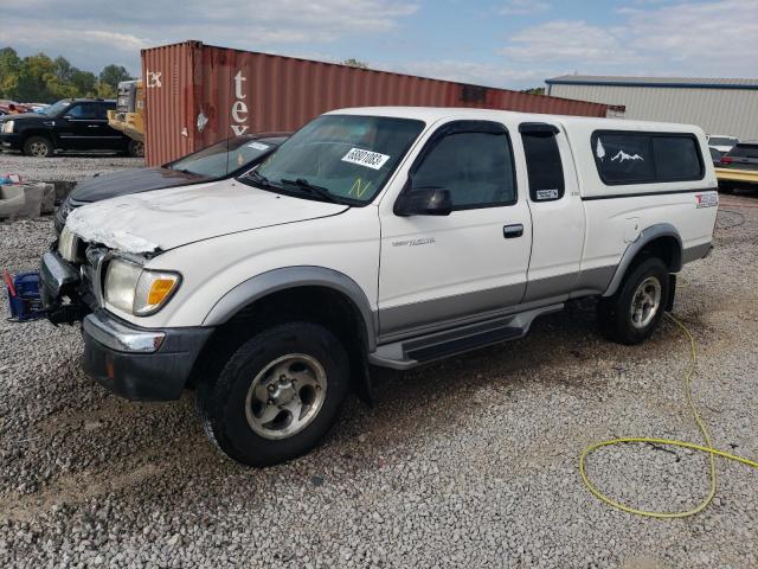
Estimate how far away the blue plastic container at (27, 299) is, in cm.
368.0
